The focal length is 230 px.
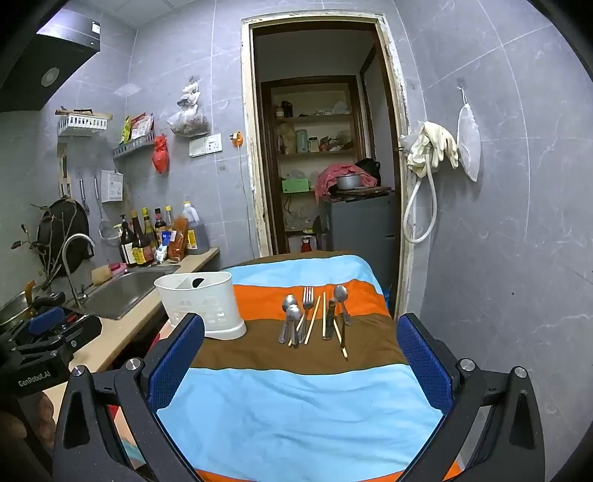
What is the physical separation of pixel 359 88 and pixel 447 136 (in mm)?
1631

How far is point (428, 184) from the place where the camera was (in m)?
0.91

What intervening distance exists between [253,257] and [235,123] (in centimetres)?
64.8

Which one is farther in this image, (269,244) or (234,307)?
(269,244)

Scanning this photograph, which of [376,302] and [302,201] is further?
[302,201]

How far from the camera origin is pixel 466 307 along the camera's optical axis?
0.70m

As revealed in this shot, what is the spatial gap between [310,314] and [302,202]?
1.90 meters

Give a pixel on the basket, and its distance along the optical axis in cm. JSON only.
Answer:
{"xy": [201, 302], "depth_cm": 40.1}

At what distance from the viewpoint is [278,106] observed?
199.0 cm

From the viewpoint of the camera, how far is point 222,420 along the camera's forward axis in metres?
0.23

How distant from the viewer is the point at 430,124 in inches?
26.94

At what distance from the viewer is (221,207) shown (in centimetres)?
102.7

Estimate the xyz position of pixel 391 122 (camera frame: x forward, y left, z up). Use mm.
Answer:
(960, -476, 647)

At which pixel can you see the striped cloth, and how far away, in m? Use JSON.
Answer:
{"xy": [297, 408], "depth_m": 0.253}

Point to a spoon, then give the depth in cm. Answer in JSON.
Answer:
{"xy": [293, 313], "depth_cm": 48.2}

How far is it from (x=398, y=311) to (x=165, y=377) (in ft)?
4.42

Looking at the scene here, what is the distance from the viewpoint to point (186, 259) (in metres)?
0.95

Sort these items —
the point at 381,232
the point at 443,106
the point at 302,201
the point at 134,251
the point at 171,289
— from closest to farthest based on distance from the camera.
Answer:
the point at 171,289 < the point at 443,106 < the point at 134,251 < the point at 381,232 < the point at 302,201

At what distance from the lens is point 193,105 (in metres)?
0.81

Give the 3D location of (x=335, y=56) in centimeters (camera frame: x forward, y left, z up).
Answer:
(154.7, -35.4, 181.3)
